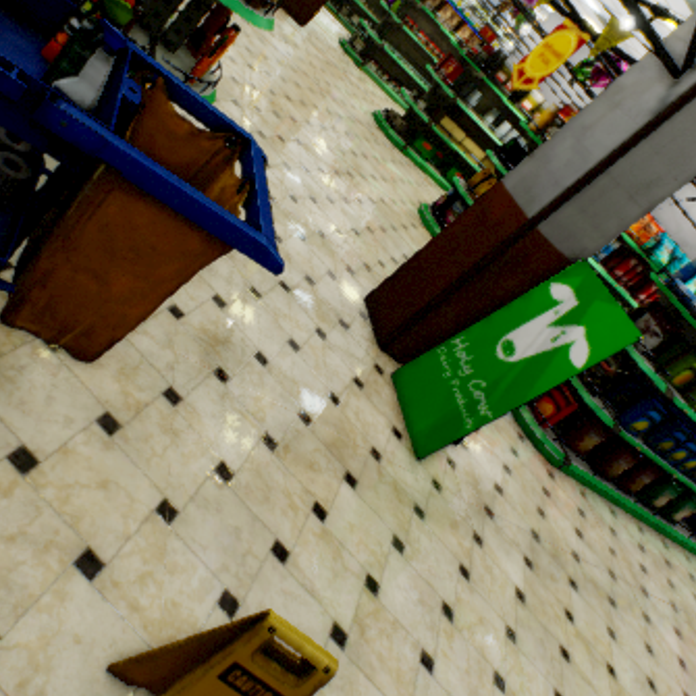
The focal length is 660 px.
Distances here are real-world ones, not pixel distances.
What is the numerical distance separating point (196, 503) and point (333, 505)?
96cm

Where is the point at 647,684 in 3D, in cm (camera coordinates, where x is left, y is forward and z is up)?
(-223, 533, -247)

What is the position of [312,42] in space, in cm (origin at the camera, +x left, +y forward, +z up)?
(69, 1225, 592)

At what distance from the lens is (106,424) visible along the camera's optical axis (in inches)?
112

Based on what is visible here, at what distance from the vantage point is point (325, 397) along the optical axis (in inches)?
171

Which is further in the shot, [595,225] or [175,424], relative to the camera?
[595,225]

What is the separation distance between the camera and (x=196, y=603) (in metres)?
2.66

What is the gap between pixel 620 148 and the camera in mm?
4512

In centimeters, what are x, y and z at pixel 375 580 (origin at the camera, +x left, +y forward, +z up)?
(-14, 359, -118)

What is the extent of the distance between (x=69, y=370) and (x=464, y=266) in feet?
10.4

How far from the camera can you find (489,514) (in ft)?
16.7

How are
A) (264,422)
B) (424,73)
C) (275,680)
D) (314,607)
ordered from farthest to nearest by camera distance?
1. (424,73)
2. (264,422)
3. (314,607)
4. (275,680)

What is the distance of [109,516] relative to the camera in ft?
8.49

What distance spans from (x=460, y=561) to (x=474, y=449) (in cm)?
144

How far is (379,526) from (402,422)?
3.80ft

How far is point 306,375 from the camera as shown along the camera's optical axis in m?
4.34

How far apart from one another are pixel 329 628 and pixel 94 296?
188 cm

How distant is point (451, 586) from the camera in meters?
4.11

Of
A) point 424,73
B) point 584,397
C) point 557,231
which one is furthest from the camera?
point 424,73

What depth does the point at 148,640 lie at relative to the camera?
2.42 meters

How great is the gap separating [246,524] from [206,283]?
5.27 ft

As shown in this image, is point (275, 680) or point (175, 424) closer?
point (275, 680)

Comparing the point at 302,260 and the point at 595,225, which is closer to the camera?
the point at 595,225
